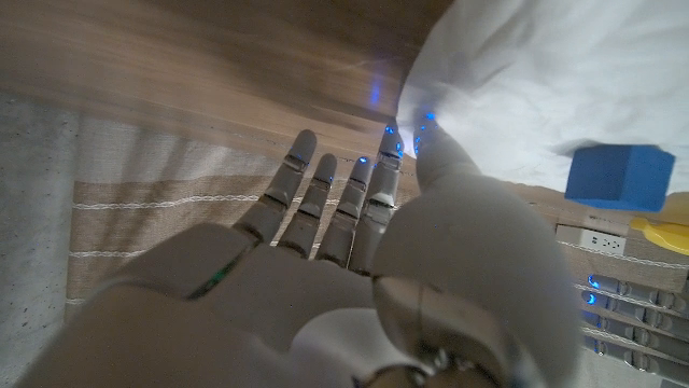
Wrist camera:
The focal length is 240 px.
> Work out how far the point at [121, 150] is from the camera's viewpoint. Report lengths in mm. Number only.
538
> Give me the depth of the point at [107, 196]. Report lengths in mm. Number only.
541
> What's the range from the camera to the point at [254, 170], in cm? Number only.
58.2
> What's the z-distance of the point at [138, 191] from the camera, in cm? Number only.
54.6
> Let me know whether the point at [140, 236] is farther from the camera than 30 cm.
Yes.
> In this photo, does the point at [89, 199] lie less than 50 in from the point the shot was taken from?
Yes.
